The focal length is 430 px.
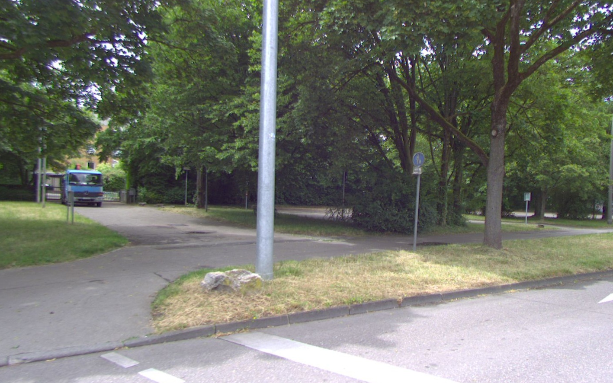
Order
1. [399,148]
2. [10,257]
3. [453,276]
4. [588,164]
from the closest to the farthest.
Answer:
[453,276], [10,257], [399,148], [588,164]

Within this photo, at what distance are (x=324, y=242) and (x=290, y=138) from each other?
8.64 metres

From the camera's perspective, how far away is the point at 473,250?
12.0 meters

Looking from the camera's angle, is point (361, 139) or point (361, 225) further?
point (361, 225)

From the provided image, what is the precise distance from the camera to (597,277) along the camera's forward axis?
9641mm

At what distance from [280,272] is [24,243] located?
22.2 ft

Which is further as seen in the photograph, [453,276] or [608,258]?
[608,258]

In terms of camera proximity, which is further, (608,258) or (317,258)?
(608,258)

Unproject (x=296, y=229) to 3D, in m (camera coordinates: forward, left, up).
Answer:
(17.65, 0.37, -1.52)

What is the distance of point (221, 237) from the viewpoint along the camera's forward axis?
1395 cm

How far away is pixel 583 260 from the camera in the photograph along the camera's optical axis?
1074 cm

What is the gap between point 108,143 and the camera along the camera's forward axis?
3721cm

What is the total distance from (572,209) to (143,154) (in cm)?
3923

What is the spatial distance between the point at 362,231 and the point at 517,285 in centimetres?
1002

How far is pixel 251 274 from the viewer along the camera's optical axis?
7.75 metres

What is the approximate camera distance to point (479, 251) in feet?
39.0

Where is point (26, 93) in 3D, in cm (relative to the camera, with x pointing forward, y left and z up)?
(1472, 927, 311)

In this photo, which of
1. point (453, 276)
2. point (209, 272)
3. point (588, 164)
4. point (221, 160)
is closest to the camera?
point (209, 272)

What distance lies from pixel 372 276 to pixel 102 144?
34922mm

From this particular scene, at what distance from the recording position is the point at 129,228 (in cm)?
1618

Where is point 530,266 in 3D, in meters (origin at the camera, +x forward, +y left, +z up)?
(9.64, -5.15, -1.65)

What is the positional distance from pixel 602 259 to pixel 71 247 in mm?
13486

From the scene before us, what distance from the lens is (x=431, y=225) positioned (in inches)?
821
